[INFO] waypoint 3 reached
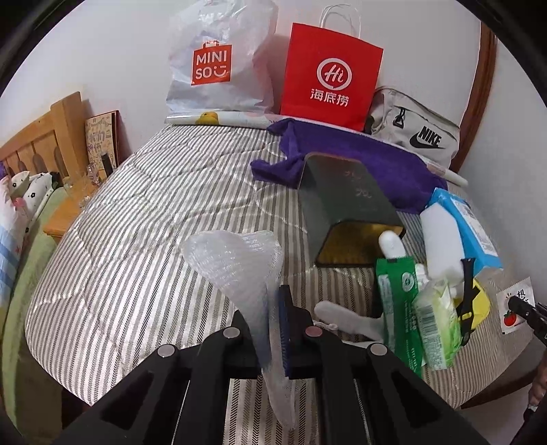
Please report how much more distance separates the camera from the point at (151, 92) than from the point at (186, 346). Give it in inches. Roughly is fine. 13
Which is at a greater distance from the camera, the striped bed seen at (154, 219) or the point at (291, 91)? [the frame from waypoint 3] point at (291, 91)
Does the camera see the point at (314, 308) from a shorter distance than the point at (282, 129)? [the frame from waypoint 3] Yes
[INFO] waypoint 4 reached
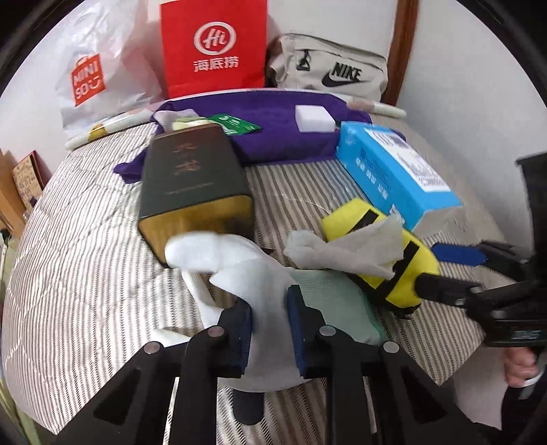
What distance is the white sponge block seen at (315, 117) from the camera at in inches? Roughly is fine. 10
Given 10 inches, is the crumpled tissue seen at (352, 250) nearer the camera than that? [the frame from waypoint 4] Yes
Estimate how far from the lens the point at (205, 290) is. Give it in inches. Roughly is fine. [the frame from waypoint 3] 7
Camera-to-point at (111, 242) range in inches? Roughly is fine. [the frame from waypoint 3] 7
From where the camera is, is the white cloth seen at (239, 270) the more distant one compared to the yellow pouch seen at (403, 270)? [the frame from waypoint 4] No
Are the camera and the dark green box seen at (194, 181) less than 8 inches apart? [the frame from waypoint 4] Yes
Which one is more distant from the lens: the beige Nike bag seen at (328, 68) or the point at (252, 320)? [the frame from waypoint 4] beige Nike bag seen at (328, 68)
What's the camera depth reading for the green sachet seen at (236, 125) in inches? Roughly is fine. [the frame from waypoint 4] 11
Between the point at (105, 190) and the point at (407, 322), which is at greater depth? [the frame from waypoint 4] point at (105, 190)
